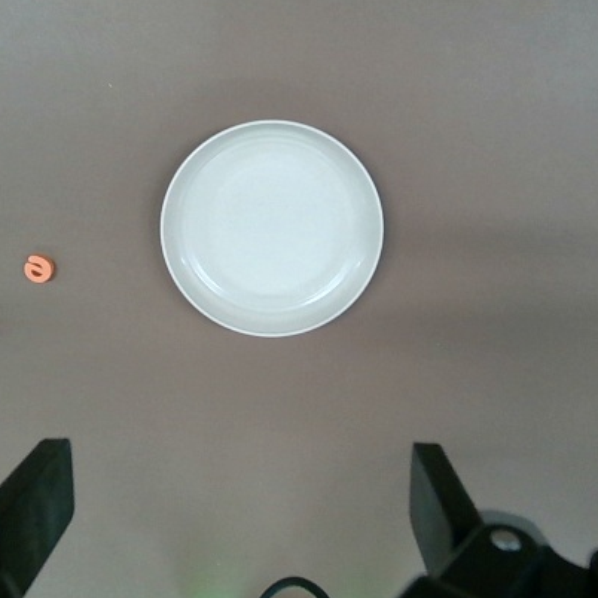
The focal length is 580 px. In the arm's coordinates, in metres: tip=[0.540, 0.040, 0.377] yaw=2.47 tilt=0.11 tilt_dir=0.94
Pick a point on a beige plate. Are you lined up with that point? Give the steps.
Beige plate: at (269, 226)
Going straight down, the gripper lands at: (266, 218)
Gap right in the image ≈ 0.003 m
Gap up in the image ≈ -0.008 m
Image right, in the arm's axes = (cos(yaw), sin(yaw)) = (cos(2.47), sin(2.47)) = (-0.783, 0.622)
Image up, in the arm's axes = (-sin(yaw), cos(yaw)) = (-0.622, -0.783)
Move = gap right × image right + gap up × image up = 0.003 × (-0.783, 0.622) + (-0.008) × (-0.622, -0.783) = (0.003, 0.008) m
Target = tip + move = (0.540, 0.040) + (0.003, 0.008) = (0.543, 0.048) m
Length of the move = √(0.003² + 0.008²) = 0.009 m
Lined up (within 0.02 m)? 0.009 < 0.02, so yes
